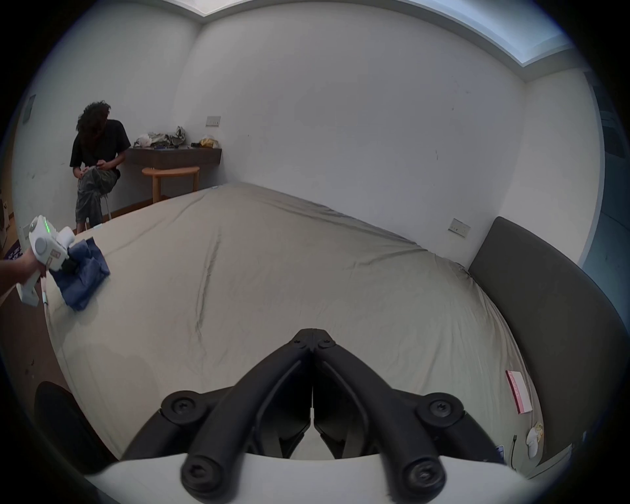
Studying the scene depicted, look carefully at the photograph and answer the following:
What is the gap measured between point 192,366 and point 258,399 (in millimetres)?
328

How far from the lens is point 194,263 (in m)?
0.476

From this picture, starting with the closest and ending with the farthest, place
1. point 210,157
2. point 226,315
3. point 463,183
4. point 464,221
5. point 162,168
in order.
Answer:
point 226,315
point 162,168
point 463,183
point 464,221
point 210,157

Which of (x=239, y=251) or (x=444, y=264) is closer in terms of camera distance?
(x=239, y=251)

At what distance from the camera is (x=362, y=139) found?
1061 millimetres

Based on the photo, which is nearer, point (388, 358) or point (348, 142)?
point (388, 358)

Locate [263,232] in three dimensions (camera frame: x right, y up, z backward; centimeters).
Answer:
(-21.4, 8.3, -74.9)

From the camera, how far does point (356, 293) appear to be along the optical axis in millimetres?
577

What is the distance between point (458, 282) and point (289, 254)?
0.995 metres

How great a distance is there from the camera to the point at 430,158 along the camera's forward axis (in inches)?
38.67

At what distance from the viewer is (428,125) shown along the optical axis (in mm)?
893

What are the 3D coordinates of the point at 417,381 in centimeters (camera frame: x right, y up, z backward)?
(24.6, -31.1, -33.3)

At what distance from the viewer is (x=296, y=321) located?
424 millimetres

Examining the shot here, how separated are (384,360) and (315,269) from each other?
0.358 metres

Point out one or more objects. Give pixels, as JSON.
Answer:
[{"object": "person", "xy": [97, 164]}, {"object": "dark headboard", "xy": [552, 306]}]

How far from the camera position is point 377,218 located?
4.129 feet

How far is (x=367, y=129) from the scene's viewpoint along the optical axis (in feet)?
3.351

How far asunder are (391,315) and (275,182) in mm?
1225
